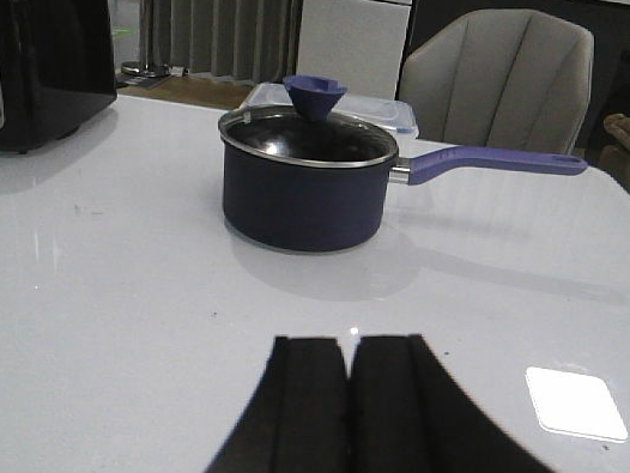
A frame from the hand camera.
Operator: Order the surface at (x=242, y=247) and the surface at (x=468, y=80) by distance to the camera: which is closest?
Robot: the surface at (x=242, y=247)
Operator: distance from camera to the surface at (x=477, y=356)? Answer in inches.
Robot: about 16.9 inches
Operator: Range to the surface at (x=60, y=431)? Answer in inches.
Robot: about 13.0 inches
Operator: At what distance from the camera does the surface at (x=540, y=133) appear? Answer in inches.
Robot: about 56.1 inches
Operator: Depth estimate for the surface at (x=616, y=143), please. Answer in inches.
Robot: about 62.4 inches
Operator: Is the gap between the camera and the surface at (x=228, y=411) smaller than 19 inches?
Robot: yes
